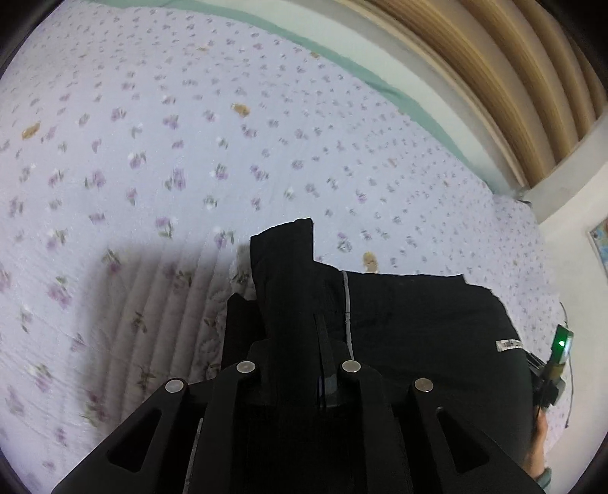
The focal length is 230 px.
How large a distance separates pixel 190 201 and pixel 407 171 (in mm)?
344

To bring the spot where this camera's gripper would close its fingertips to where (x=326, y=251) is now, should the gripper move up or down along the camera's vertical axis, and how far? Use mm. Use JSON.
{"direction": "up", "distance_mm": 39}

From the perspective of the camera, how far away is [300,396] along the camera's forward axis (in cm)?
7.1

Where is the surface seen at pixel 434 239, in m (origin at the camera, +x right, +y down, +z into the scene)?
(0.201, -0.026, 0.310)

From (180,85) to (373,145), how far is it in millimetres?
284

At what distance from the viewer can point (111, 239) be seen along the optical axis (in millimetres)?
105

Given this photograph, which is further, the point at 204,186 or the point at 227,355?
the point at 204,186

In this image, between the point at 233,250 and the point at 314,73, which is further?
the point at 314,73

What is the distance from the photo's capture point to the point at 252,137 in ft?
0.66

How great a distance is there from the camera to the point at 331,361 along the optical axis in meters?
0.09

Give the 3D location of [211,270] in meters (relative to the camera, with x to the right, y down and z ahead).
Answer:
(-0.054, 0.008, 0.134)

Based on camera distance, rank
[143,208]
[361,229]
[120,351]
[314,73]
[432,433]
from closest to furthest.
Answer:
[432,433] < [120,351] < [143,208] < [361,229] < [314,73]

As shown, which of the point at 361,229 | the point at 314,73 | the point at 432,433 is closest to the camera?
the point at 432,433

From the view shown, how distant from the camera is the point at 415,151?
1.300 ft

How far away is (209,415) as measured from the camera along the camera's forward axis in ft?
0.17

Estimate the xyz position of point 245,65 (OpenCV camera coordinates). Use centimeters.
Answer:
(-8.0, -27.7, 25.0)

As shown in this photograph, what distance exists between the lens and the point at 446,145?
0.51 m

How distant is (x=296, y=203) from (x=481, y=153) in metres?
0.77

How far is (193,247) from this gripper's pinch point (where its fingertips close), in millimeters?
77

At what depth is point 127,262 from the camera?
10.7cm

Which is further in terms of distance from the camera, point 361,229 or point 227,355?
point 361,229

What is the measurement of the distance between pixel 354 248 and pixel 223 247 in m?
0.12

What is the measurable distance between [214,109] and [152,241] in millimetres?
155

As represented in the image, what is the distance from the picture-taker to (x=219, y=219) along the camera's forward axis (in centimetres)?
15.1

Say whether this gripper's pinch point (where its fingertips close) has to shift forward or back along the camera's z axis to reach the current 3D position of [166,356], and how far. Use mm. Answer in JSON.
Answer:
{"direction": "back", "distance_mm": 30}

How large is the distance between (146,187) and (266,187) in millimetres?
96

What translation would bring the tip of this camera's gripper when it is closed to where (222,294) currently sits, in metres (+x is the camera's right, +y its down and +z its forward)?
(-0.046, -0.013, 0.002)
